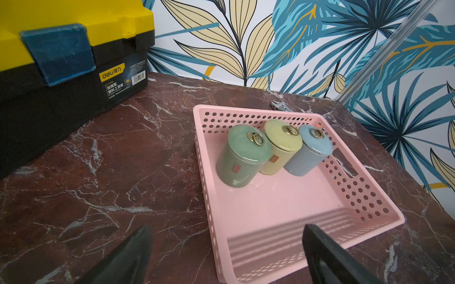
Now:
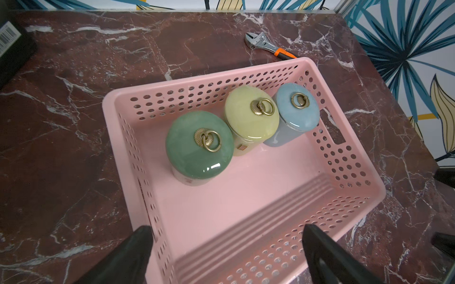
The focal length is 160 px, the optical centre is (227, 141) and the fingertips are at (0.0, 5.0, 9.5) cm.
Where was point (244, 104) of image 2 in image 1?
[277, 126]
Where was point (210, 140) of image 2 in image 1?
[257, 138]
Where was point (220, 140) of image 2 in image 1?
[263, 140]
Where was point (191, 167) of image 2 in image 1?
[244, 153]
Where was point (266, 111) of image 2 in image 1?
[293, 132]
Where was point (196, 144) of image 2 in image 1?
[248, 138]
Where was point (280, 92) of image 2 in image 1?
[301, 128]
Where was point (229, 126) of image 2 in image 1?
[267, 138]
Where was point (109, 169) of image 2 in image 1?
[173, 160]
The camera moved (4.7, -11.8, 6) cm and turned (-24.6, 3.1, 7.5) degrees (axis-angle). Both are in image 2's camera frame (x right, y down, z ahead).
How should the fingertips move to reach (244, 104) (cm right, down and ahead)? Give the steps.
Same point in image 1: (277, 126)
Lens distortion: small
Corrected for the turn = (277, 126) rotated by (24.6, -3.1, -7.5) degrees = (267, 43)
Shift in y = 43 − 104 = -61 px
Pixels from centre = 43 − 141 = -98 px
Depth = (focal length × move down − pixels from centre × move ahead) / shift = (160 × (-11.8) − (-98) × 6) / (-61) = (-1888 − (-588)) / (-61) = -1300 / (-61) = 21.3 cm
Right of the camera ≈ 2.3 cm
Down from the camera ≈ -4.6 cm
From the fingertips = (right, down, depth) − fingertips = (2.3, -4.6, 21.3) − (0.0, 5.0, 9.5) = (2.3, -9.6, 11.8) cm
Would closing now pinch that exact spot? no
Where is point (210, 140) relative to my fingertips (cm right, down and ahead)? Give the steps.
Same point in image 1: (257, 138)
Lens distortion: small
Corrected for the turn = (257, 138) rotated by (24.6, -3.1, -7.5) degrees = (245, 61)
Shift in y = 61 − 140 = -79 px
Pixels from centre = 61 − 141 = -80 px
Depth = (focal length × move down − pixels from centre × move ahead) / shift = (160 × (-11.8) − (-80) × 6) / (-79) = (-1888 − (-480)) / (-79) = -1408 / (-79) = 17.8 cm
Right of the camera = (x − centre x) × depth / focal length = (210 − 227) × 17.8 / 160 = -1.9 cm
Down from the camera = (y − centre y) × depth / focal length = (140 − 141) × 17.8 / 160 = -0.1 cm
From the fingertips = (right, down, depth) − fingertips = (-1.9, -0.1, 17.8) − (0.0, 5.0, 9.5) = (-1.9, -5.1, 8.3) cm
Would closing now pinch that exact spot? no
